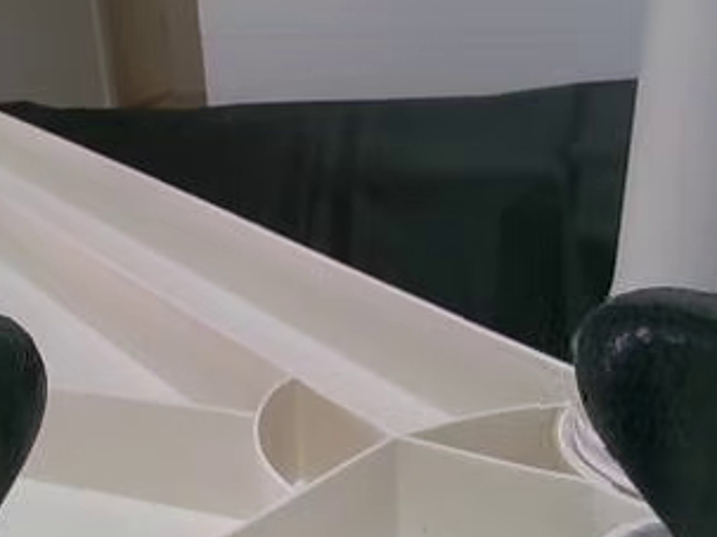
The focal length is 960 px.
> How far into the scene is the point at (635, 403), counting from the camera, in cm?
approx. 9.6 cm
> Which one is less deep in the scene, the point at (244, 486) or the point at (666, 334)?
the point at (666, 334)
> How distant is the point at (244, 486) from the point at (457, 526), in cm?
approx. 4.9 cm
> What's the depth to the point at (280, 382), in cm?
approx. 23.2 cm
